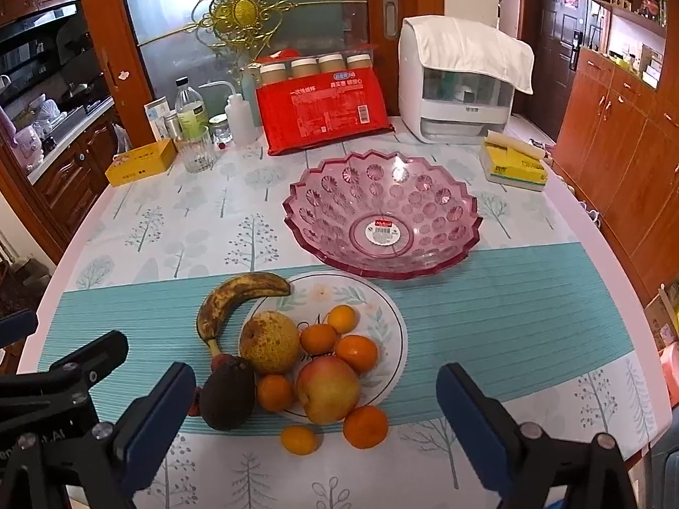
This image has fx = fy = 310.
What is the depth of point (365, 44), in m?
0.61
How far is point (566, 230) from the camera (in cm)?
43.4
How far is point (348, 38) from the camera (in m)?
0.61
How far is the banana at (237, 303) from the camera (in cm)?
39.6
